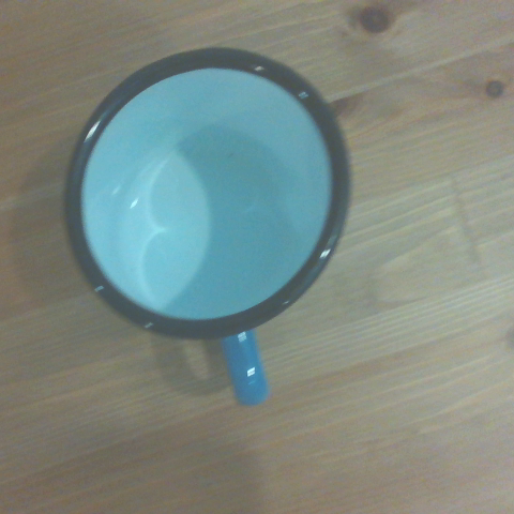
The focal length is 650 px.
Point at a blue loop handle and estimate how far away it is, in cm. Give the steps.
Location: (244, 368)
Endpoints: (229, 373), (262, 365)
Size in the image = sqrt((262 - 229)**2 + (373 - 365)**2) = 34 px
Real size ~ 1.4 cm
Depth = focal length * real size / size in the image = 650 * 1.4 / 34 = 26.8 cm
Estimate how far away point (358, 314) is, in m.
0.280
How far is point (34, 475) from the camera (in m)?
0.286
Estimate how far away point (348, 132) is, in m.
0.288
